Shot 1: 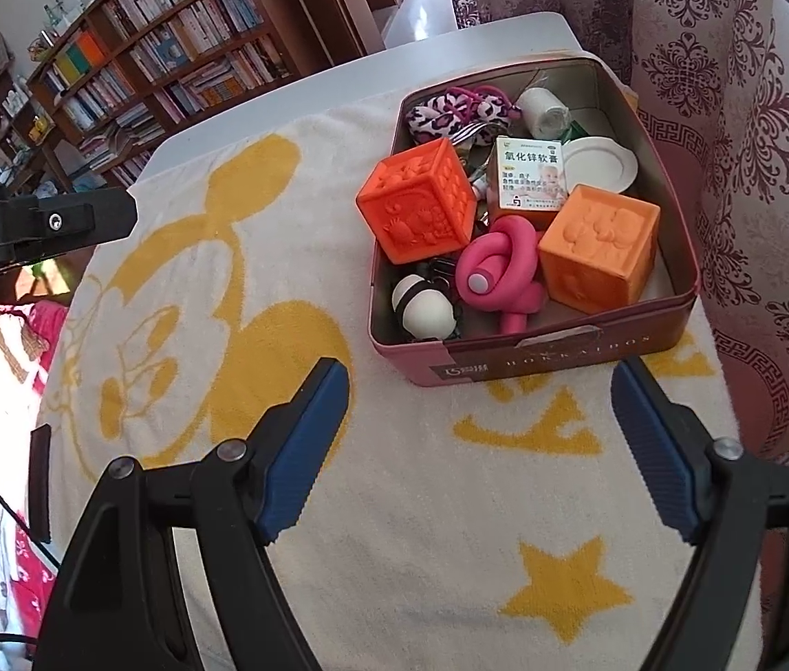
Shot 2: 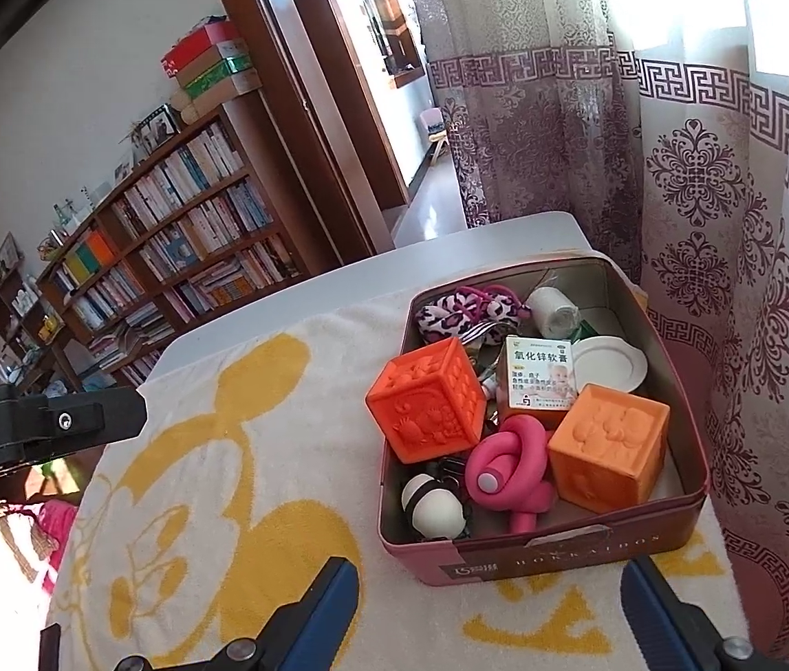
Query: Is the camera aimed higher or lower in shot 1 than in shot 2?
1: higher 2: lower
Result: 2: lower
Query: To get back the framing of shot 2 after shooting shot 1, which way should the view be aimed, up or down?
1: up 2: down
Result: 1: up
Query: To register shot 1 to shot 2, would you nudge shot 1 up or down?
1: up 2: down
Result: 2: down
